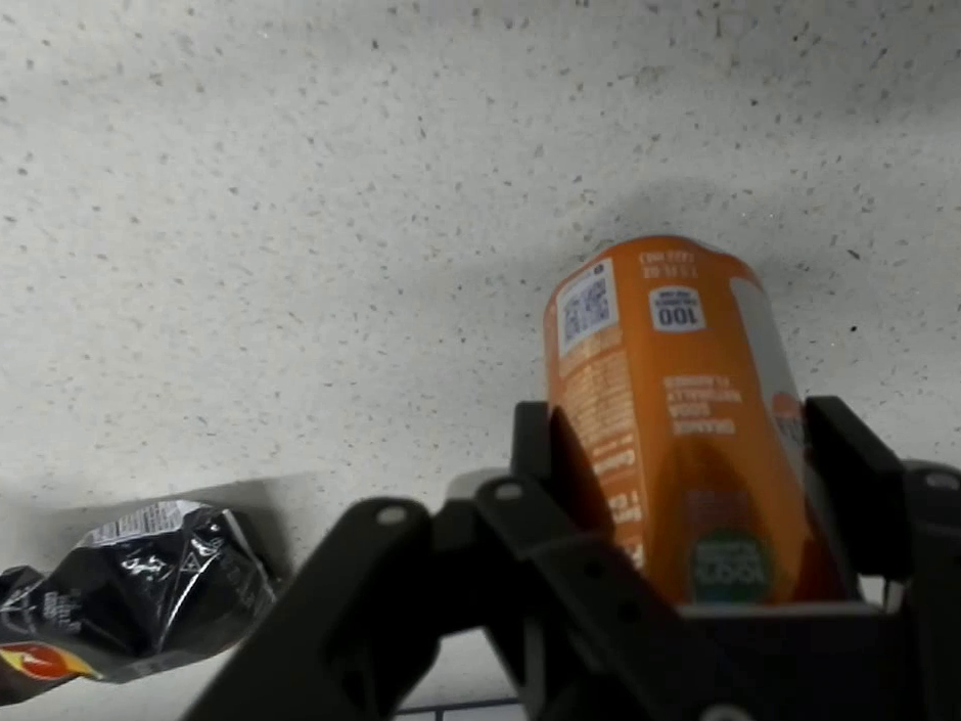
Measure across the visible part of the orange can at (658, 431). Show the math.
Actual size ~ 4.6 cm
Opposite edges: (572, 447), (800, 406)
Size in pixels = sqrt((800 - 572)**2 + (447 - 406)**2) = 232 px
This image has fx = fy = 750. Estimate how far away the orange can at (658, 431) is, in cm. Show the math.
Distance from the camera = focal length * actual size / size in pixels = 750 * 4.6 / 232 = 14.9 cm
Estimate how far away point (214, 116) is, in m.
0.222
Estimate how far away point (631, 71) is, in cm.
21.7
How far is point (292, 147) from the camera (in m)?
0.229
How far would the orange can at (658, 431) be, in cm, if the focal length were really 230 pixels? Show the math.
Distance from the camera = focal length * actual size / size in pixels = 230 * 4.6 / 232 = 4.6 cm
